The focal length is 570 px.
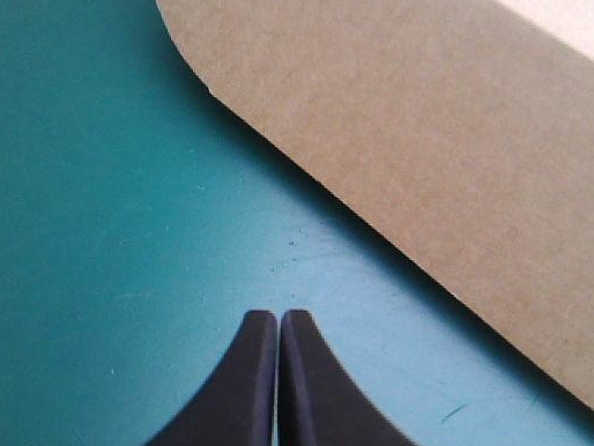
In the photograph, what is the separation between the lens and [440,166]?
7.88 inches

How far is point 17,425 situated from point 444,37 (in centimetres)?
21.5

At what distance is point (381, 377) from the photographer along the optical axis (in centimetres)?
23.6

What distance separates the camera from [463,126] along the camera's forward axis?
18.5 centimetres

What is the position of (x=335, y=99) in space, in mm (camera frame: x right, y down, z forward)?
(15, -47, 215)

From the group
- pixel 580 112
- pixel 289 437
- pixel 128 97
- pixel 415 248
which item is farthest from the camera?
pixel 128 97

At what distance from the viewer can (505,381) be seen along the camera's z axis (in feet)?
0.772

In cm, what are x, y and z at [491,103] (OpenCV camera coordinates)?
(5.9, -3.6, 17.5)

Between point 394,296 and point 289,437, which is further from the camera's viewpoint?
point 394,296

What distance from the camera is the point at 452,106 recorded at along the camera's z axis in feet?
0.603

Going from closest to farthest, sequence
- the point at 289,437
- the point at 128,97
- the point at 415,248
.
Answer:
the point at 289,437, the point at 415,248, the point at 128,97

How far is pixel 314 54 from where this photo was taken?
209 millimetres

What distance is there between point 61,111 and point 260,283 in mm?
142

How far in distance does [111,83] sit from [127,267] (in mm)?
106

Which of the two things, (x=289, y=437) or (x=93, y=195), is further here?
(x=93, y=195)

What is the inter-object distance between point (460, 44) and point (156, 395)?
0.571 feet

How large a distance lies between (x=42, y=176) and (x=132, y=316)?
0.088 metres

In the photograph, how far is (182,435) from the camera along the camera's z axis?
74 mm

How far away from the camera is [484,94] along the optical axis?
17.4 cm

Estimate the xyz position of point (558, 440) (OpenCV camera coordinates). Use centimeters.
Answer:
(9.9, 8.2, 22.6)

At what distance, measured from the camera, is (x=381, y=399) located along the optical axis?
233mm

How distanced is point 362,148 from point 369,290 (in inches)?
2.61

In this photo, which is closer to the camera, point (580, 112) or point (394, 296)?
point (580, 112)
